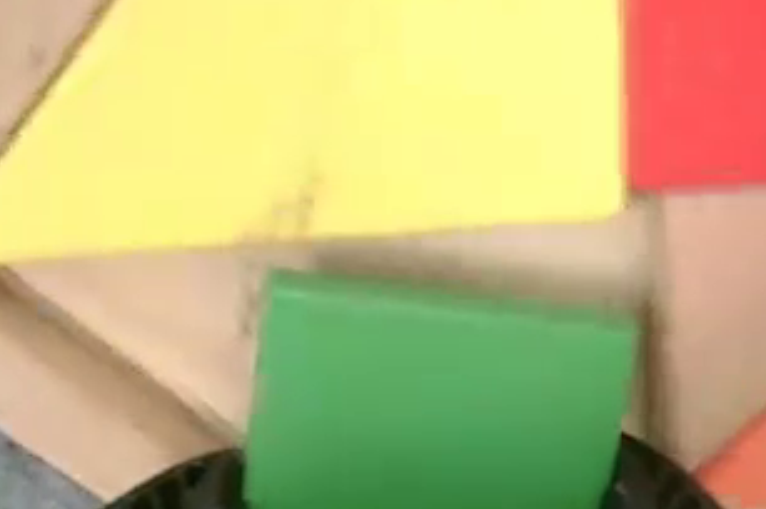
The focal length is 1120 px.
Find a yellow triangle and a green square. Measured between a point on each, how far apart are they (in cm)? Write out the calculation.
Yellow triangle: pixel (363, 43), depth ~ 10.3 cm
Green square: pixel (435, 432), depth ~ 11.0 cm
Offset in the image plane ~ 3.7 cm
Depth offset = 11.0 - 10.3 = 0.7 cm
Straight-line distance = sqrt(offset in the image plane**2 + depth offset**2) = sqrt(3.7**2 + 0.7**2) = 3.8 cm
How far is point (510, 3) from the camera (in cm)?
10.2
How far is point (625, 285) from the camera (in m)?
0.120
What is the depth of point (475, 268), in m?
0.119
